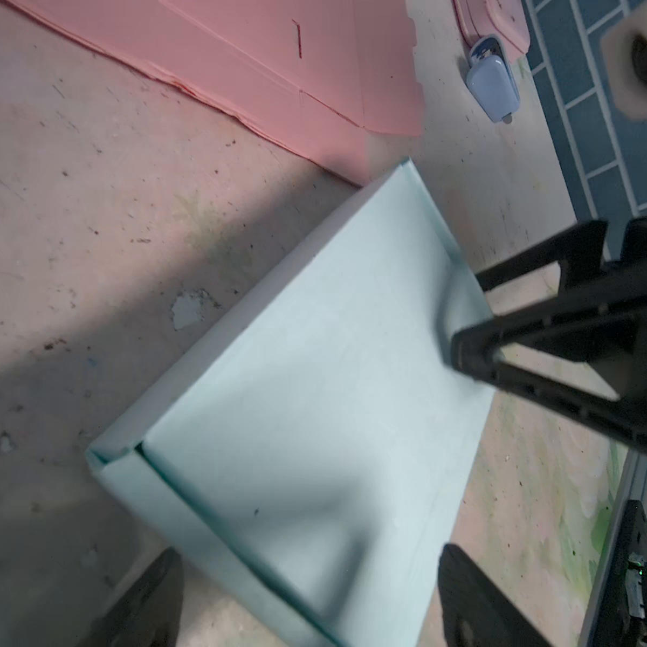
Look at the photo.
* **the box @ [309, 403] separation from fingertips (m):** 0.038
